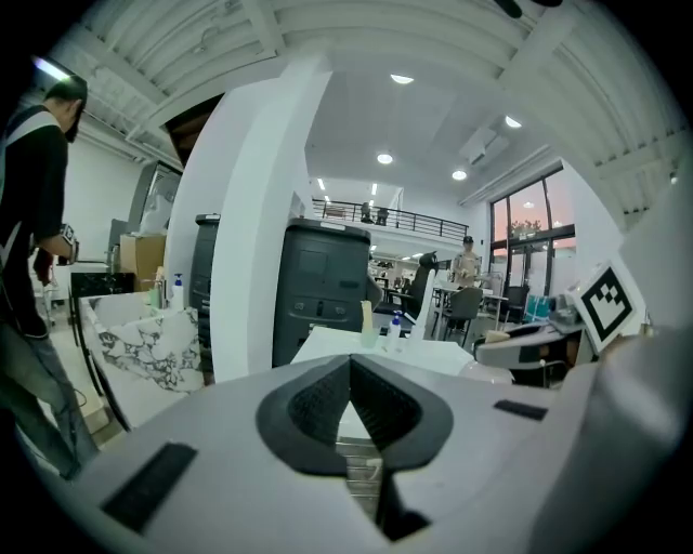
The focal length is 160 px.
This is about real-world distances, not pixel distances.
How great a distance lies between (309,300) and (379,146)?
5399mm

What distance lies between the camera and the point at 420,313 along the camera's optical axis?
62.1cm

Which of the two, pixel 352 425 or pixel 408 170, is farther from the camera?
pixel 408 170

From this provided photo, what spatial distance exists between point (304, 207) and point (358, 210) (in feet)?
11.864

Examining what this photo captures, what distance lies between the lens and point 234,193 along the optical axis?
0.559 m

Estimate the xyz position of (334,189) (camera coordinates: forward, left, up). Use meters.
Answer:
(5.542, 0.487, 3.142)

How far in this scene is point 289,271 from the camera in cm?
84.9

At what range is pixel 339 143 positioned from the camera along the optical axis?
4.235 meters

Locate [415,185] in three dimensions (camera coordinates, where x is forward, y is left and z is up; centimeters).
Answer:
(532.1, -249.5, 333.4)

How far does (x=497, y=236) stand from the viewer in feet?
14.906

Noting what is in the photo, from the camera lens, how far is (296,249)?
2.789 feet

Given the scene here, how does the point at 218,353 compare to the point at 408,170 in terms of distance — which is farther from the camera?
the point at 408,170

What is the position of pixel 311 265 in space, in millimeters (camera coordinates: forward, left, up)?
(863, 194, 55)

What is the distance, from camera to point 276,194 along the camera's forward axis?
2.071ft

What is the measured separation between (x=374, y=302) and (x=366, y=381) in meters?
1.033

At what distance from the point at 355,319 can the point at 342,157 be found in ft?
18.511

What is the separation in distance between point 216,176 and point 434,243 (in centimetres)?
645.2

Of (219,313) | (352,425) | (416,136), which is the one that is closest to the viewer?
(352,425)

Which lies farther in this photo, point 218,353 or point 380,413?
point 218,353

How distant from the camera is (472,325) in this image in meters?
2.123

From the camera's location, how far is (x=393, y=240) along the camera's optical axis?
19.217 feet

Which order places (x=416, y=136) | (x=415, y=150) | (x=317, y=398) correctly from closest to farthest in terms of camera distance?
(x=317, y=398), (x=416, y=136), (x=415, y=150)

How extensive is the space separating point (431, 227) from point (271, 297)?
251.02 inches
